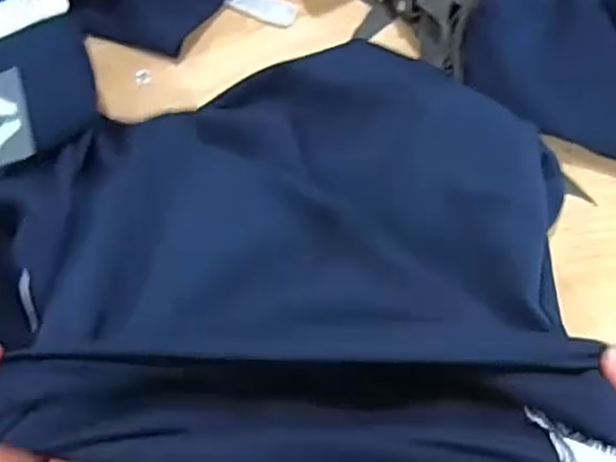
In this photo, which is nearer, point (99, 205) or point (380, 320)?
point (380, 320)

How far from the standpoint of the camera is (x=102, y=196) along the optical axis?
0.388m

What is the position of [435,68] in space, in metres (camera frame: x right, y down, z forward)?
(0.093, -0.117, 0.454)

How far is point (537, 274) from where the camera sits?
35.5 cm

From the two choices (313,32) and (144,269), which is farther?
(313,32)

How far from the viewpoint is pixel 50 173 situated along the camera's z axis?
15.65 inches

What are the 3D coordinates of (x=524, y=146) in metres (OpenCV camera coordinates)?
(0.136, -0.053, 0.391)

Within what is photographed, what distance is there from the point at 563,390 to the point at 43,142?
32.8 cm

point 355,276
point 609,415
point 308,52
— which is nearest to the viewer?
point 609,415

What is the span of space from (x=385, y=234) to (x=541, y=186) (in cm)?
10.5

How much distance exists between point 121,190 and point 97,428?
0.150 m

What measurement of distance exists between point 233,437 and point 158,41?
31.2 cm

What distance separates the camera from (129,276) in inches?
13.48

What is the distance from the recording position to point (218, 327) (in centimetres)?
32.1

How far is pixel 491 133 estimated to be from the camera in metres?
0.393

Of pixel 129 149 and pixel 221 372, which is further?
pixel 129 149

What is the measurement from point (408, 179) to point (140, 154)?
0.172m

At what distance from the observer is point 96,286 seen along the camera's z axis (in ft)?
1.112

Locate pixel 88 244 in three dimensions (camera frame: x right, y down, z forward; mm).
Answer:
(-120, 7, 361)

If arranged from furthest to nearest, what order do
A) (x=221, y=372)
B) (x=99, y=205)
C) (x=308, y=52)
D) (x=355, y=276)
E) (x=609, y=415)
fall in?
(x=308, y=52) > (x=99, y=205) > (x=355, y=276) > (x=221, y=372) > (x=609, y=415)

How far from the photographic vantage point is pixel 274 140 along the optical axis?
0.420 metres

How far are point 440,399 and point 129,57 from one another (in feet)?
1.137

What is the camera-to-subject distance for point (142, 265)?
34.8 cm
